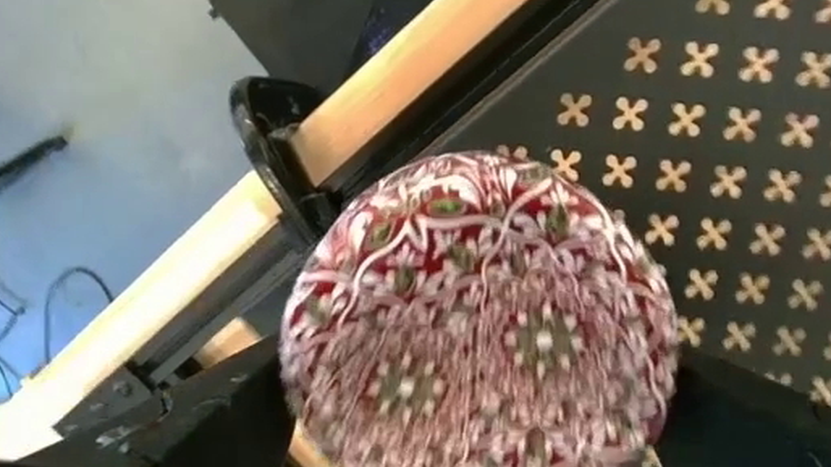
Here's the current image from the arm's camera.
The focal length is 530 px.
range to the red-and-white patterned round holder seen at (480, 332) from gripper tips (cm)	2.6
